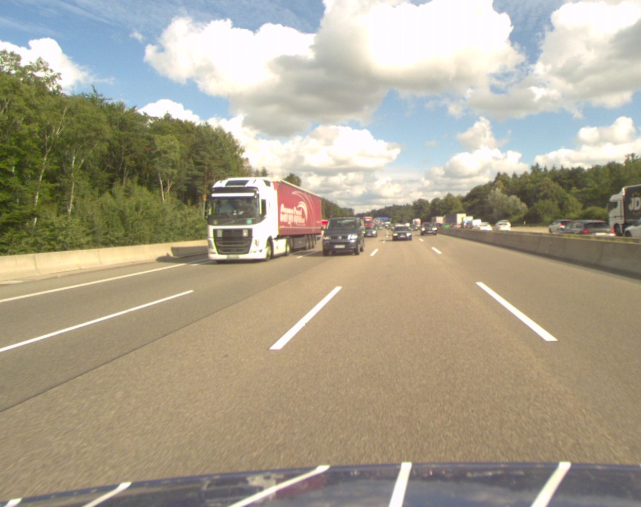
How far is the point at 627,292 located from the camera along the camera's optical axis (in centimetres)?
912

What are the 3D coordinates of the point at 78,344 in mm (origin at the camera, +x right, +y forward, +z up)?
(-3514, 7997, -1337)

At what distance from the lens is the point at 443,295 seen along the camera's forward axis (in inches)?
415

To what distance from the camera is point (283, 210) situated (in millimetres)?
24717

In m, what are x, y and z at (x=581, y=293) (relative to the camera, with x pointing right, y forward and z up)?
(5.76, 9.45, -0.88)

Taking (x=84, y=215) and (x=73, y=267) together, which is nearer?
(x=73, y=267)

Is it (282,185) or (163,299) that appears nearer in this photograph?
(163,299)

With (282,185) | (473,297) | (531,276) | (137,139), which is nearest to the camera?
(473,297)

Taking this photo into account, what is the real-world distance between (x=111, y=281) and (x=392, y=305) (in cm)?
1140

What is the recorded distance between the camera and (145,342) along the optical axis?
7.80m

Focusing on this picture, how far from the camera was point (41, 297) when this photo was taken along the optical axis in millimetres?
14025

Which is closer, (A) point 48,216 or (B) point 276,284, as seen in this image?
(B) point 276,284

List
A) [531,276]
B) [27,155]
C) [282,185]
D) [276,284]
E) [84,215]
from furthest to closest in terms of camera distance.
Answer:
[84,215], [27,155], [282,185], [276,284], [531,276]

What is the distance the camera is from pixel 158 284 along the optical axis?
15643 millimetres

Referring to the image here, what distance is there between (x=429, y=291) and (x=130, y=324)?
6273 millimetres

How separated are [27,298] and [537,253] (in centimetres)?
1839

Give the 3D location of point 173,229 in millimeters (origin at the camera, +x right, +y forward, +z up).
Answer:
(-19750, 71249, 3561)

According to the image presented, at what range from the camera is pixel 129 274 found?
19.6m

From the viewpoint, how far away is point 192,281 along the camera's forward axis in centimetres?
1626

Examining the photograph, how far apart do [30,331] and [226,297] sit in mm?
3946

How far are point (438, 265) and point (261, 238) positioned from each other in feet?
26.9

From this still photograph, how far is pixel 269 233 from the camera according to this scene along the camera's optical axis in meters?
22.4

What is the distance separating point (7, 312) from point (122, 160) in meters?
71.8
